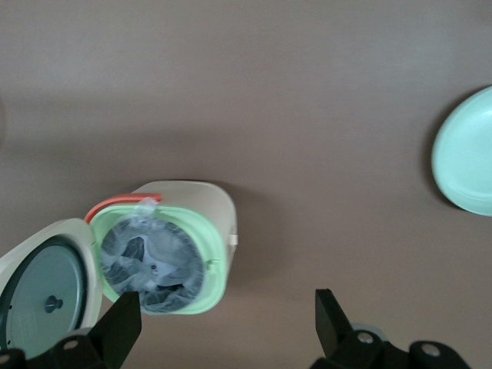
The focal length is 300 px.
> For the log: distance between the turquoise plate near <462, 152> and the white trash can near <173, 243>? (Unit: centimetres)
44.2cm.
